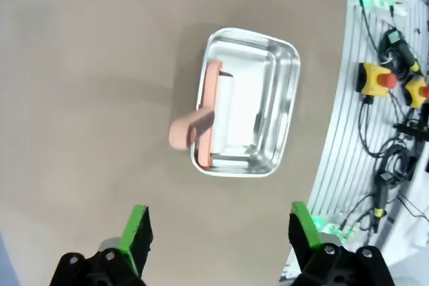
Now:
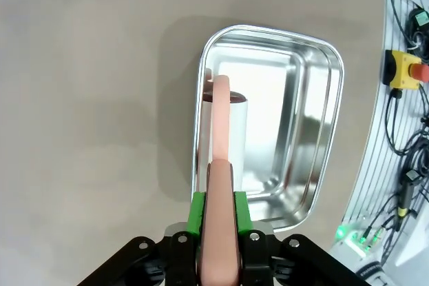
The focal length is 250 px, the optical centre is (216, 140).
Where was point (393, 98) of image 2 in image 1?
[365, 105]
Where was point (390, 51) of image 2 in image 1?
[363, 63]
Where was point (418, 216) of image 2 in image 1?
[395, 221]
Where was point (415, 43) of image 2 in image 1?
[387, 58]
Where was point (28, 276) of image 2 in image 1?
[42, 219]
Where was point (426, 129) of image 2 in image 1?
[401, 136]
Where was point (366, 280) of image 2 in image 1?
hidden
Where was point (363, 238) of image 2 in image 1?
[339, 231]
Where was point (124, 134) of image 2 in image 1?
[149, 97]
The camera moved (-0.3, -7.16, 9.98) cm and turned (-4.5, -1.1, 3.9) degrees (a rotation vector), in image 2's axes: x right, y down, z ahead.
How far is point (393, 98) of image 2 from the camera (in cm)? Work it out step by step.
Match in image 1: (365, 105)
Lens distortion: too large to triangulate
Depth ≈ 47.7 cm
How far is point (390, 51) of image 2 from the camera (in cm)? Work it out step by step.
Match in image 1: (363, 63)
Lens distortion: too large to triangulate
Depth ≈ 41.8 cm
